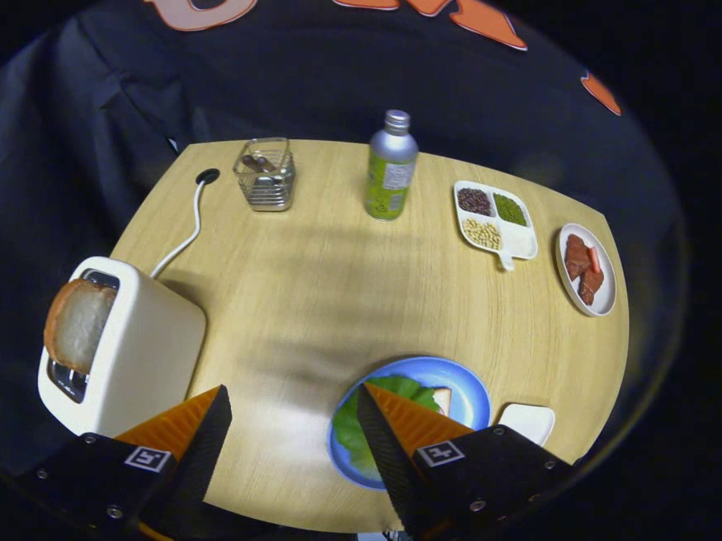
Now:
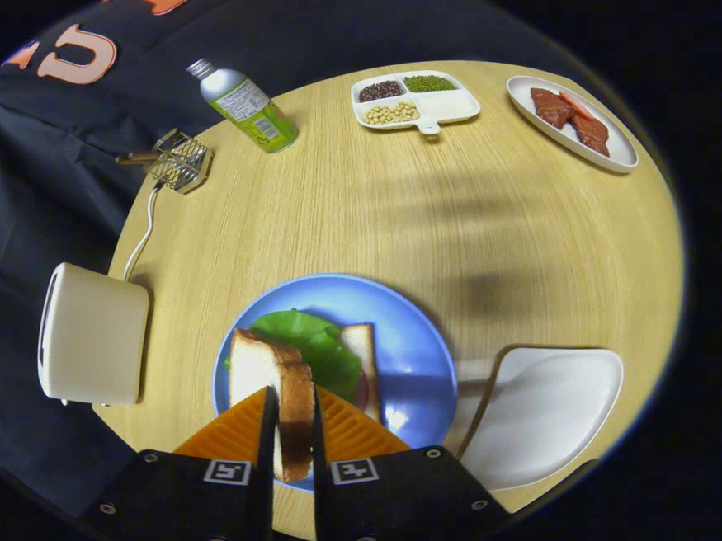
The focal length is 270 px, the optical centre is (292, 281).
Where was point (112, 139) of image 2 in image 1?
[151, 99]
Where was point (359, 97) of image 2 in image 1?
[459, 200]
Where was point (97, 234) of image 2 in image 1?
[87, 194]
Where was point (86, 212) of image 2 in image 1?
[86, 165]
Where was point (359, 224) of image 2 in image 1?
[448, 319]
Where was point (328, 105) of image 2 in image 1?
[428, 189]
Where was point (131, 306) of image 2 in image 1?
[191, 328]
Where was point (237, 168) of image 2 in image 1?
[332, 214]
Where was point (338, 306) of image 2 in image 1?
[435, 377]
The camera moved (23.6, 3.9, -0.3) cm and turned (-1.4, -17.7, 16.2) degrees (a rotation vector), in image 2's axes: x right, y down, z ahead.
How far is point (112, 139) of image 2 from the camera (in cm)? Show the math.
Same point in image 1: (151, 99)
Lens distortion: too large to triangulate
Depth: about 68.3 cm
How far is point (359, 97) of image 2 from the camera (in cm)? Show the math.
Same point in image 1: (459, 200)
Lens distortion: too large to triangulate
Depth: about 28.5 cm
